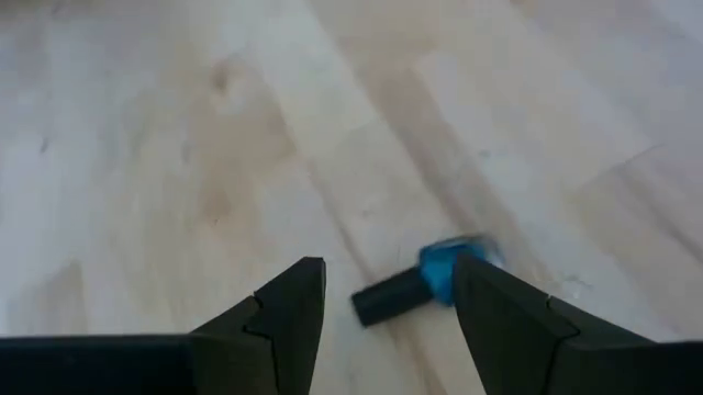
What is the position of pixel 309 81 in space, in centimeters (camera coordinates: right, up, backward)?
(-2.6, 6.8, -20.3)

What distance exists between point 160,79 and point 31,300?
5.86 inches

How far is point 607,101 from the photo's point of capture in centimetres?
16.2

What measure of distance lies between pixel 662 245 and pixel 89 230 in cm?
28.1

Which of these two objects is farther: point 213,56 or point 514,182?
point 213,56

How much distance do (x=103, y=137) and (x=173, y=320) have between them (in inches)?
5.22

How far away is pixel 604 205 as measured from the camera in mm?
147

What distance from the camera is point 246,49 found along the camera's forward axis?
22.3 cm

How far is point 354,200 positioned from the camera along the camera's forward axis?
0.568 feet

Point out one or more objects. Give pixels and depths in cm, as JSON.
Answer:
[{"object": "blue nail polish bottle", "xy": [442, 272], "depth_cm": 14.4}, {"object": "dark cap", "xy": [383, 301], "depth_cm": 14.7}]

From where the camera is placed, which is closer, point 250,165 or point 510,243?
point 510,243

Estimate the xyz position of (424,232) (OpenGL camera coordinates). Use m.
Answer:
(0.032, -0.014, -0.161)

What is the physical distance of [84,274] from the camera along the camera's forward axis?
7.62 inches

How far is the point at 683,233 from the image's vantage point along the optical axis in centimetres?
13.8

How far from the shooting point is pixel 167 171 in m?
0.205

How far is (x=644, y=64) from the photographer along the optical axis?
0.537 ft

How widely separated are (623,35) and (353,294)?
179mm

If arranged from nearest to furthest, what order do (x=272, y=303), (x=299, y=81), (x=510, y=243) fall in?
(x=272, y=303), (x=510, y=243), (x=299, y=81)
